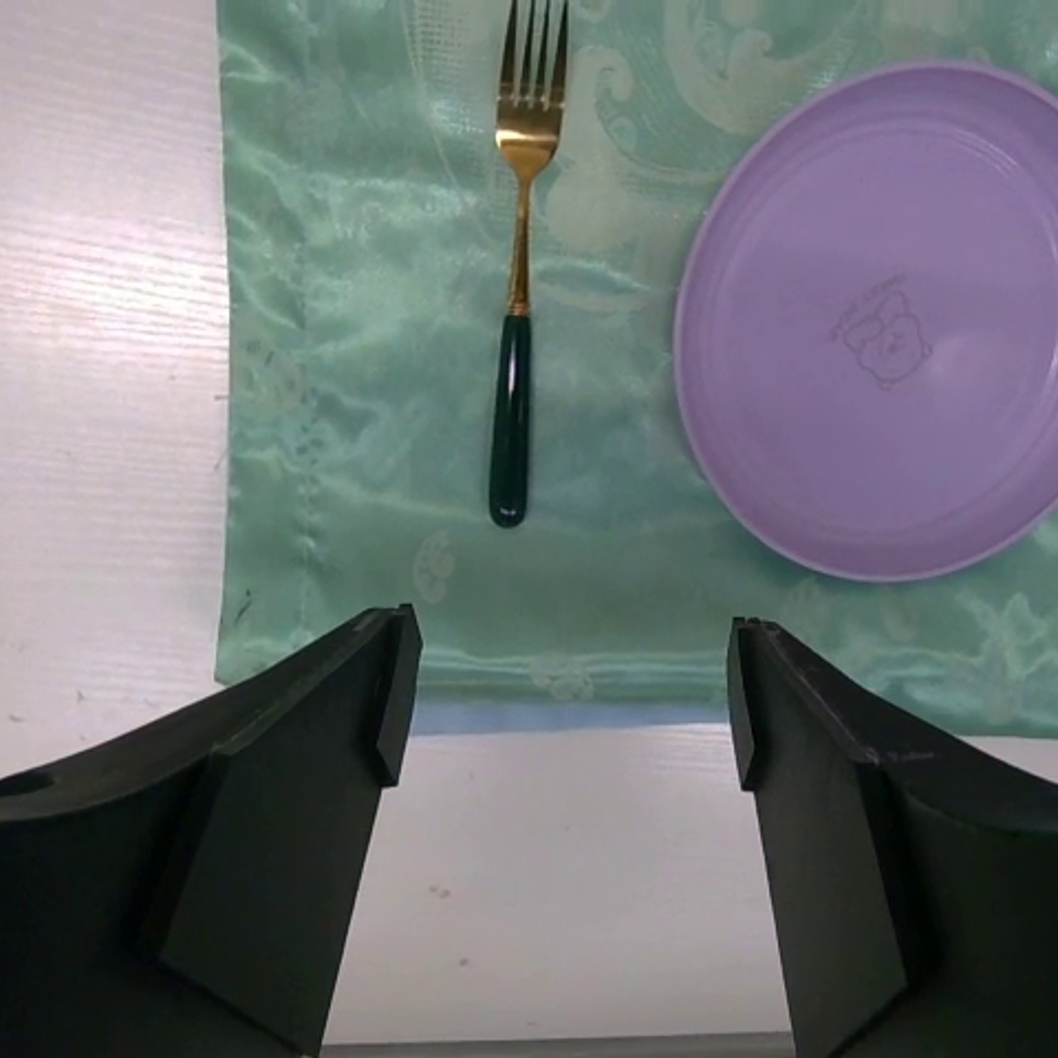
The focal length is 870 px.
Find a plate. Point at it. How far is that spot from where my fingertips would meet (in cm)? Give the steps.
Where the fingertips would meet: at (566, 634), depth: about 14.9 cm
Plate: at (913, 307), depth: about 35.6 cm
Forward = object depth - fingertip depth = 35.6 - 14.9 = 20.7 cm
Right of the fingertips: about 13.5 cm
Down from the fingertips: about -11.1 cm
Straight-line distance = sqrt(forward^2 + right^2 + down^2) = sqrt(20.7^2 + 13.5^2 + (-11.1)^2) = 27.1 cm
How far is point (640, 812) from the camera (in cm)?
40.0
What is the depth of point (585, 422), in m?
0.346
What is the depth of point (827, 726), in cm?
9.5
